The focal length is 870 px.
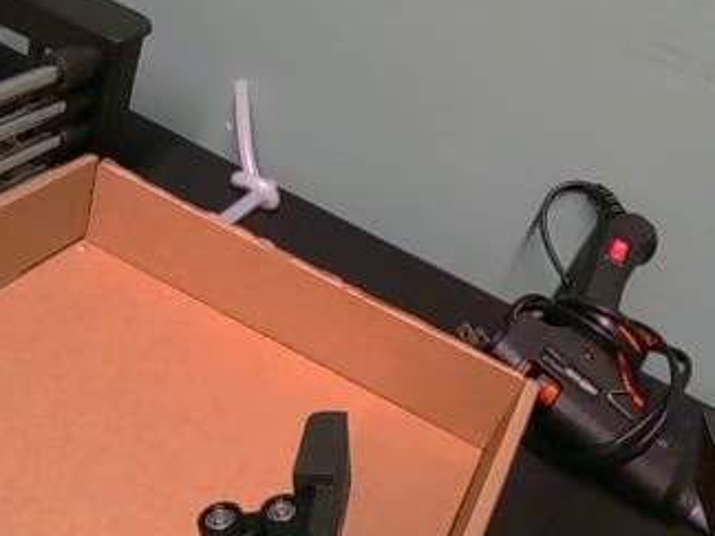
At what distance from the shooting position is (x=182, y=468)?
0.30m

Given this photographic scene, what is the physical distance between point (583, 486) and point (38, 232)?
23.2 cm

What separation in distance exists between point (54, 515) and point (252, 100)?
239 millimetres

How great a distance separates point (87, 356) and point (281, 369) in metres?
0.07

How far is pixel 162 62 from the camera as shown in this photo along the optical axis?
1.542 feet

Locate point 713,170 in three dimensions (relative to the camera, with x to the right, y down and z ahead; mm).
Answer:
(159, -43, 369)

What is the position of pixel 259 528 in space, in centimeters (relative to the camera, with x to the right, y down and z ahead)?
(-1.7, 4.5, 16.3)

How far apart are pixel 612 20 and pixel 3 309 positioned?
0.873 feet

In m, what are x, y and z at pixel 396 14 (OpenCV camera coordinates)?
(0.018, -0.119, 0.400)

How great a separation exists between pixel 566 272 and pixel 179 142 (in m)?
0.21

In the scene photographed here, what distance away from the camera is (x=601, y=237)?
0.38m

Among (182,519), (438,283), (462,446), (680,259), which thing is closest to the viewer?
(182,519)

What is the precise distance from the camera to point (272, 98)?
1.472 ft

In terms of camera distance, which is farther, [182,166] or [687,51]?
[182,166]

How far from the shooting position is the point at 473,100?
1.317ft

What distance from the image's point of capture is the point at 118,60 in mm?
351

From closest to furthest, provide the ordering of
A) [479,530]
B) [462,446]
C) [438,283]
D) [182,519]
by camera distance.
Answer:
1. [479,530]
2. [182,519]
3. [462,446]
4. [438,283]

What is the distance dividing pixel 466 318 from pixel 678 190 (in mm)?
115

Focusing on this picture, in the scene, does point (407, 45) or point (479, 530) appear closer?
point (479, 530)

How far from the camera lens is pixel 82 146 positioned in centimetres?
36.9

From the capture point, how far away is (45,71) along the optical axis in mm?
328

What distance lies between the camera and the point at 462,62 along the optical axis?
0.40 m
